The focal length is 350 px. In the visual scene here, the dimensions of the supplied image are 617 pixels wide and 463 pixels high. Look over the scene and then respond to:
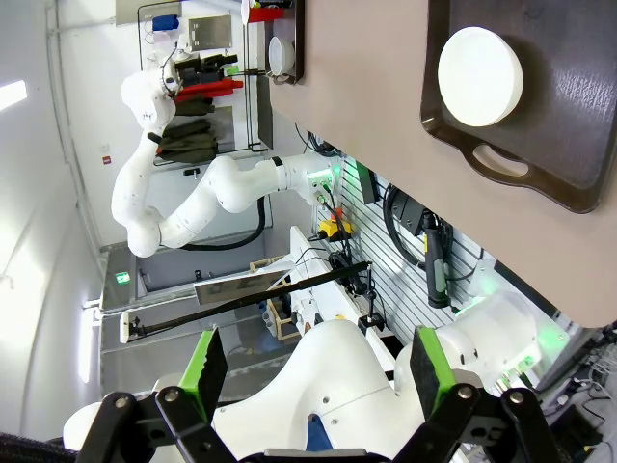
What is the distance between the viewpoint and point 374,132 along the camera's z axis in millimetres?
633

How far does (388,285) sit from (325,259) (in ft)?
0.99

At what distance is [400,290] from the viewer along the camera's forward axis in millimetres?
953

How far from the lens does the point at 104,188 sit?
12.180ft

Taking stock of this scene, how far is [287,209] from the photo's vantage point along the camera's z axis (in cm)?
384.6

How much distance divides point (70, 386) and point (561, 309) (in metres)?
3.70

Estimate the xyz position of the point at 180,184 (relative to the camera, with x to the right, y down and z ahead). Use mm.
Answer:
(-1640, -676, 4091)

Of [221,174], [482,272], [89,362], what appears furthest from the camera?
[89,362]

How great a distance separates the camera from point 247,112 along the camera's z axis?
13.157 ft

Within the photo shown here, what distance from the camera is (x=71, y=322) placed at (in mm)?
2934

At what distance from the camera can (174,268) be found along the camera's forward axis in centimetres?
464.9

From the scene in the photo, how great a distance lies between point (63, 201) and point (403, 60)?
3904mm

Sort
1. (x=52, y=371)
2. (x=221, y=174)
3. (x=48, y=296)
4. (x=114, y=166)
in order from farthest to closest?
(x=114, y=166) → (x=48, y=296) → (x=52, y=371) → (x=221, y=174)

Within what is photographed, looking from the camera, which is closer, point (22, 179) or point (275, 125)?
point (22, 179)

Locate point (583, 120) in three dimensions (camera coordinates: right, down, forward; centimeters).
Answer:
(27.1, -11.9, 26.0)

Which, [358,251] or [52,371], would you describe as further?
[52,371]

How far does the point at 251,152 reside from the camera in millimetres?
4314

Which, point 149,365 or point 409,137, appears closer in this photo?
point 409,137

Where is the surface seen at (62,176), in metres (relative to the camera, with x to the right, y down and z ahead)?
(-2.786, -0.702, 3.139)

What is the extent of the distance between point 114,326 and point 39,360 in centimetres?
122.2

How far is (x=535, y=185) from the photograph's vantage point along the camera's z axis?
12.53 inches

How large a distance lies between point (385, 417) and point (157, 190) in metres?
4.20

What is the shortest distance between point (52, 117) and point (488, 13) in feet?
13.57
